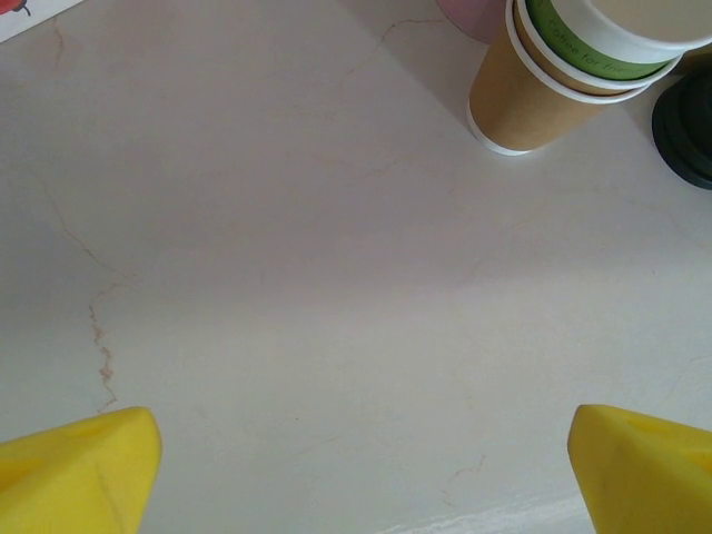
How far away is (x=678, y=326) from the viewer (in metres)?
0.29

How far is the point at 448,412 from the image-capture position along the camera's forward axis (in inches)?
10.47

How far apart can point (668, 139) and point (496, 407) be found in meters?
0.23

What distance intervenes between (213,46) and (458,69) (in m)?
0.17

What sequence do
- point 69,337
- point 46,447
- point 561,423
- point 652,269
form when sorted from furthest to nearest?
point 652,269 → point 561,423 → point 69,337 → point 46,447

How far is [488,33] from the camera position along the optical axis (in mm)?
310

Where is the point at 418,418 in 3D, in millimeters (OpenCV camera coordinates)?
(38, 92, 263)

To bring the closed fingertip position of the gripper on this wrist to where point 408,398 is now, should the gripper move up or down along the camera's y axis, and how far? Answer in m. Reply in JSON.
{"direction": "down", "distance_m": 0.045}

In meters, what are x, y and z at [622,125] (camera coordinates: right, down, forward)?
(0.196, -0.104, 0.320)

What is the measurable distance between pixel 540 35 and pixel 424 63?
121 millimetres

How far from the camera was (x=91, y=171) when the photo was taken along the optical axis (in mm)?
266

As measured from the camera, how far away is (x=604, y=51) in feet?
0.60

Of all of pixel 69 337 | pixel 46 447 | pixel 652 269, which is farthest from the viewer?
pixel 652 269

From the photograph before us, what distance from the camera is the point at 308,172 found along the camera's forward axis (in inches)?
11.13

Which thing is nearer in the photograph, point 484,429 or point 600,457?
point 600,457

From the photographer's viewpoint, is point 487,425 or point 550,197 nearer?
point 487,425

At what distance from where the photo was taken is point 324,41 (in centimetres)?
30.2

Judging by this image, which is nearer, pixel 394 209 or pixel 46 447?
pixel 46 447

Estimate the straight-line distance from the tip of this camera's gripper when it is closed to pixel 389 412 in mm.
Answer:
177

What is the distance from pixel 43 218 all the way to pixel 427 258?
0.768 ft

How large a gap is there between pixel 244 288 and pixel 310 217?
0.06m

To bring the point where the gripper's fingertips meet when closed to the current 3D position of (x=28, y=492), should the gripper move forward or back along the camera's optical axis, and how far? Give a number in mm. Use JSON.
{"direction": "back", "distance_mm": 33}

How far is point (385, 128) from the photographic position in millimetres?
295

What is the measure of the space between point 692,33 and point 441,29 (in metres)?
0.18

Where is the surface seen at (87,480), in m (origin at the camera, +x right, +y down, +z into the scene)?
(-0.045, 0.035, 0.072)

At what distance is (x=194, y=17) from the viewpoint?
0.29 metres

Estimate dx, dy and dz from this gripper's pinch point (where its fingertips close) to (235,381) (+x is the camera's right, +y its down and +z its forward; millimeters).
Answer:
(-72, 32, 160)
